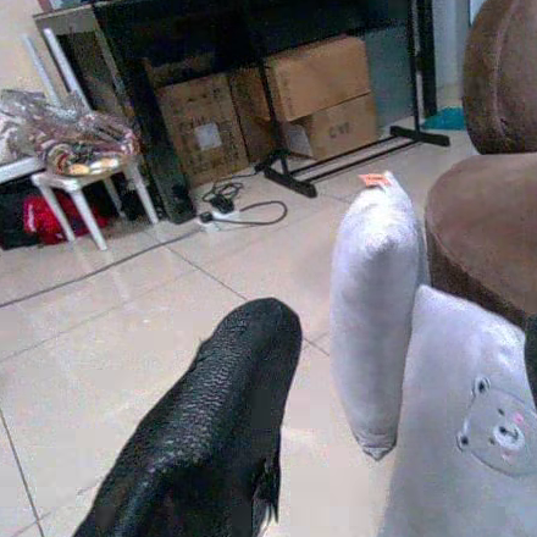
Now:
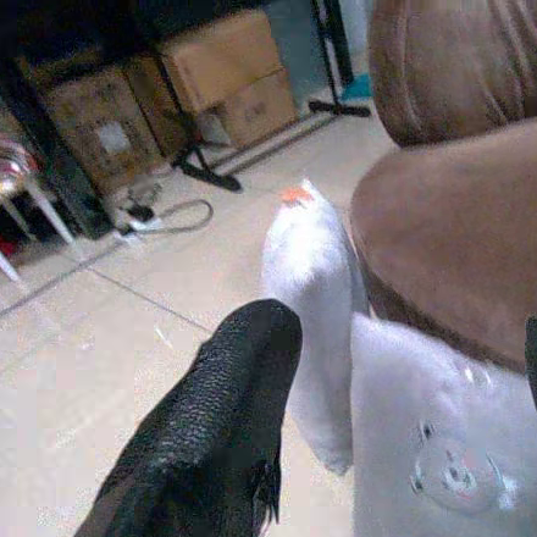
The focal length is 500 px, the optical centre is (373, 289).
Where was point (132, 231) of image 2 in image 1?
[212, 219]
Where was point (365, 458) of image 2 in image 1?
[413, 419]
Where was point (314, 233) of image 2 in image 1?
[390, 213]
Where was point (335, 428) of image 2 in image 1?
[379, 409]
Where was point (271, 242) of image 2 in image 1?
[348, 218]
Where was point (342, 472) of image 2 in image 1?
[380, 457]
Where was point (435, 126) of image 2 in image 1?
[518, 135]
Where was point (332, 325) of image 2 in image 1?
[395, 300]
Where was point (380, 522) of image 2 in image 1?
[418, 483]
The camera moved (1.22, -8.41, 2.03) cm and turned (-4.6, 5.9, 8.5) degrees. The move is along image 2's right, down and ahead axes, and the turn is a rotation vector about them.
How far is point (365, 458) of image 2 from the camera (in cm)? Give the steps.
In image 1: (413, 419)
Lens distortion: small
With the camera's turn undone = (413, 419) rotated by (4.6, -5.9, -8.5) degrees = (377, 373)
Shift in y = 373 − 458 = -85 px
Pixels from centre = 373 − 289 = 84 px
Depth = (focal length × move down − pixels from centre × move ahead) / shift = (500 × (-8.41) − 84 × 2.03) / (-85) = (-4205 − 170.52) / (-85) = -4375.52 / (-85) = 51.5 cm
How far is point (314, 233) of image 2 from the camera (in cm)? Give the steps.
In image 1: (390, 213)
Lens distortion: small
With the camera's turn undone = (390, 213) rotated by (4.6, -5.9, -8.5) degrees = (324, 173)
Shift in y = 173 − 233 = -60 px
Pixels from centre = 173 − 289 = -116 px
Depth = (focal length × move down − pixels from centre × move ahead) / shift = (500 × (-8.41) − (-116) × 2.03) / (-60) = (-4205 − (-235.48)) / (-60) = -3969.52 / (-60) = 66.2 cm
